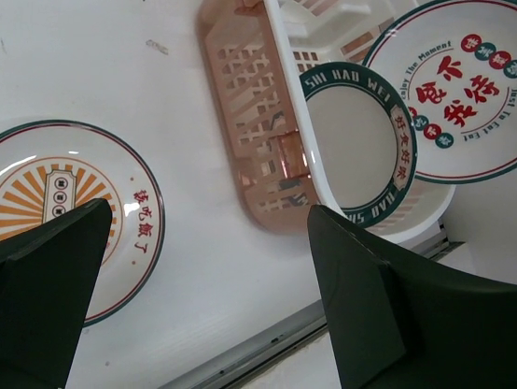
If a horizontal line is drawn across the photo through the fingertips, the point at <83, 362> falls below it.
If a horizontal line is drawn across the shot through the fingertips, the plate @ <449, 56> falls above it.
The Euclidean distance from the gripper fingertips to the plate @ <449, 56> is 15.8 inches.
